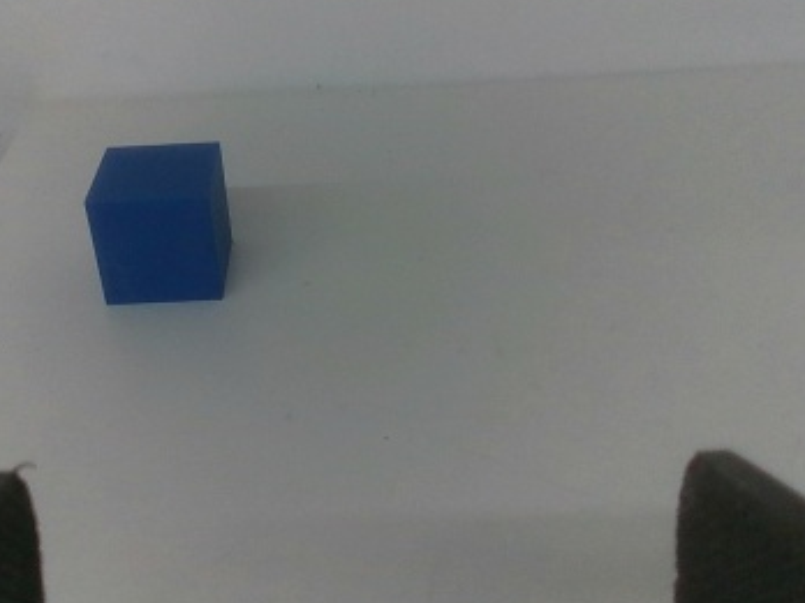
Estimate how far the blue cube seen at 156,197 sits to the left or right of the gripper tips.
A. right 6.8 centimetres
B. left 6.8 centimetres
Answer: B. left 6.8 centimetres
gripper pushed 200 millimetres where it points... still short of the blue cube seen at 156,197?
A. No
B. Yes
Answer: B. Yes
